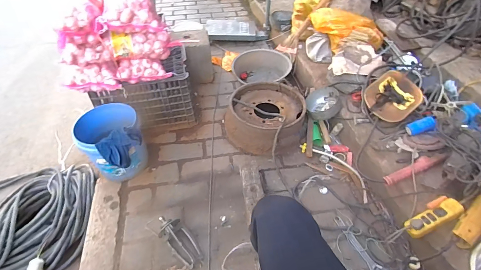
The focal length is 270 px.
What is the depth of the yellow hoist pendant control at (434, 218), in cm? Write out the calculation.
Edges: (407, 232), (460, 203)
Real size ≈ 20.7 cm
Apparent size = √((460 − 407)² + (232 − 203)²) = 60 px
Depth = focal length × real size ÷ apparent size = 270 × 20.7 ÷ 60 = 93.2 cm
